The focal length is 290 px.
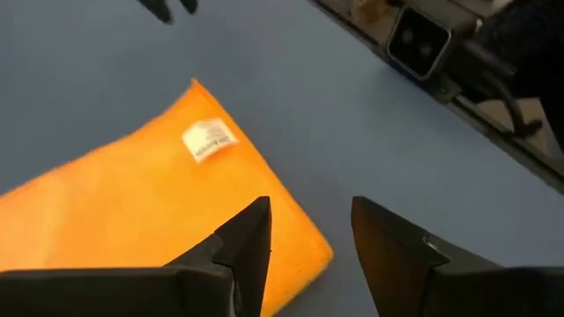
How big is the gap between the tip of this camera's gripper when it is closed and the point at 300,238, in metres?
0.06

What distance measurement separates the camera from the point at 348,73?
0.25 m

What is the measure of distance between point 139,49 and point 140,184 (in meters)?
0.16

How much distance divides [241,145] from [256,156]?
0.01 meters

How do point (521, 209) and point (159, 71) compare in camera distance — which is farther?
point (159, 71)

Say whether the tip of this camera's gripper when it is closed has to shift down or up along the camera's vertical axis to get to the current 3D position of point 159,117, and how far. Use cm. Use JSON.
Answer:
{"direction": "up", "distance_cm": 5.2}

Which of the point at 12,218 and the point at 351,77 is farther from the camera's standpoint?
the point at 351,77

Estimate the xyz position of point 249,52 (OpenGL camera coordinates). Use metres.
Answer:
(-0.033, 0.102, -0.267)

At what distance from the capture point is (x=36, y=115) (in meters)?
0.23

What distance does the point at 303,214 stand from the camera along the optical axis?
17.6cm

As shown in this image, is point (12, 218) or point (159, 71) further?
point (159, 71)

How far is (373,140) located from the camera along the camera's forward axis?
210 millimetres

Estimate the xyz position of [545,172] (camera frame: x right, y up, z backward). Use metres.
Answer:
(0.176, -0.007, -0.191)

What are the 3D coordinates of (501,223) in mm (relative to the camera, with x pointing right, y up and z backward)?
(133, -38, -172)

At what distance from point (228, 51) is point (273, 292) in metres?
0.22

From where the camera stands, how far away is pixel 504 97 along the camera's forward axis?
0.19 metres

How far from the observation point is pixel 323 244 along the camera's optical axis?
0.16 meters

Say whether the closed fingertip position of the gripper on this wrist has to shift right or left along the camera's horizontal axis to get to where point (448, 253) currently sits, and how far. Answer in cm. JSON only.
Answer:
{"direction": "right", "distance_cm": 2.7}

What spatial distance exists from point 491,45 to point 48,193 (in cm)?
31.2

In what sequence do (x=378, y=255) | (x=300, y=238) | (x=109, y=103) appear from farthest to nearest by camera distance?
(x=109, y=103) → (x=300, y=238) → (x=378, y=255)

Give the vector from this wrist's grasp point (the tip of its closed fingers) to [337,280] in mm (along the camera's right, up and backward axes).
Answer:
(19, -47, -47)

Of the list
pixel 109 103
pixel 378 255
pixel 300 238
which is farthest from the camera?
pixel 109 103

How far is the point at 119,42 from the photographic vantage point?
27.9cm

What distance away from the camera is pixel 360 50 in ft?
0.87

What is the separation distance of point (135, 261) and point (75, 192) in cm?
6.3

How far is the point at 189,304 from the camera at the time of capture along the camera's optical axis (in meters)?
0.04

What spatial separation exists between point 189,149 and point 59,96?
0.14 metres
